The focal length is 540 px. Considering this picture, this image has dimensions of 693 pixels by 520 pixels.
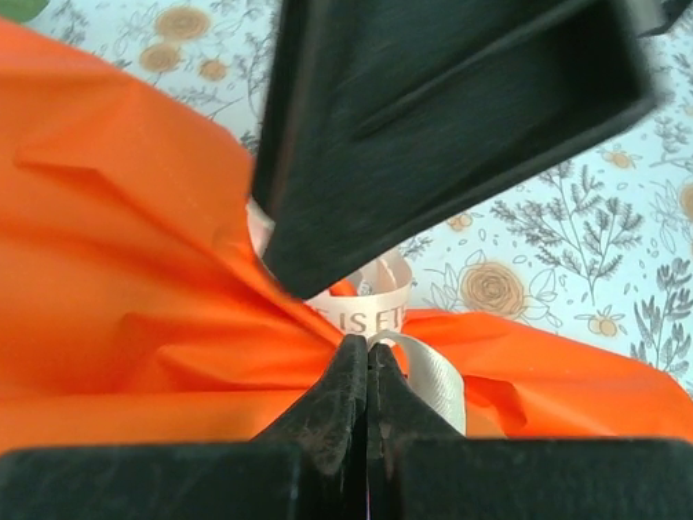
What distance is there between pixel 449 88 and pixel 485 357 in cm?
15.8

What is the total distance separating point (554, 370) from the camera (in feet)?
0.76

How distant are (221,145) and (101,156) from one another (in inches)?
2.17

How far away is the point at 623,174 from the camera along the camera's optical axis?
1.243ft

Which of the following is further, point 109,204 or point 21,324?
point 109,204

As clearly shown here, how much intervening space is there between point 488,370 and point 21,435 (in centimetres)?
18.9

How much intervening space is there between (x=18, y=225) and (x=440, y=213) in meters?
0.23

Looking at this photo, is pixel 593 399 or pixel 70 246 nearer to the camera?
pixel 593 399

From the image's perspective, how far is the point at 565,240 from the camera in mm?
344

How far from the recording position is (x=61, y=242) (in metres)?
0.25

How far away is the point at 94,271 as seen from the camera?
24.8cm

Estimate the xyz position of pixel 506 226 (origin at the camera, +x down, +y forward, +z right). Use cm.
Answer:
(-2.1, 34.6, 10.3)

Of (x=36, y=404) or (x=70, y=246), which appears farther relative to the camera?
(x=70, y=246)

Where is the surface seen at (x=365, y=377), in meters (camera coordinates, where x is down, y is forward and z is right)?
(0.025, 0.112, 0.004)

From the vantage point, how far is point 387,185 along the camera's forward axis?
0.10m

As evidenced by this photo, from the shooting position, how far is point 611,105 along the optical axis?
0.318ft

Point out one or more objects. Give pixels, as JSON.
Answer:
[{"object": "ribbon", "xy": [430, 380]}]

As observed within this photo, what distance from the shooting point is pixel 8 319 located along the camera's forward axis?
23.4cm
